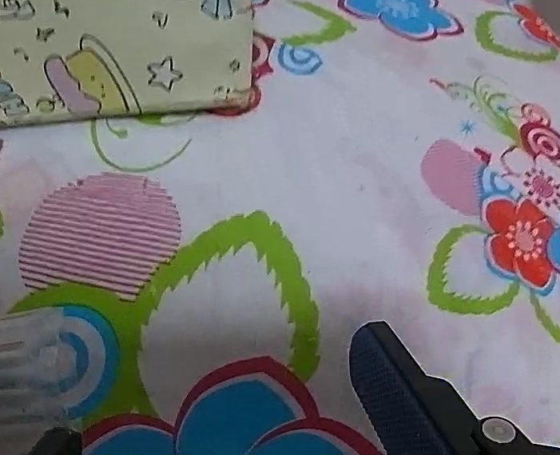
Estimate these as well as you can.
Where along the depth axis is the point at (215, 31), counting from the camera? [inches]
Approximately 6.8 inches
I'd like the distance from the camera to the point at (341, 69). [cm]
Approximately 23.3 centimeters
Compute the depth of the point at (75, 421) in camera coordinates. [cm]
Approximately 12.1 centimeters
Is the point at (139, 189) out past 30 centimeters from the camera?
No
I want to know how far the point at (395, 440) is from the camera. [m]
Approximately 0.094 meters
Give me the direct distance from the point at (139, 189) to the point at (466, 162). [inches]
Approximately 5.3 inches
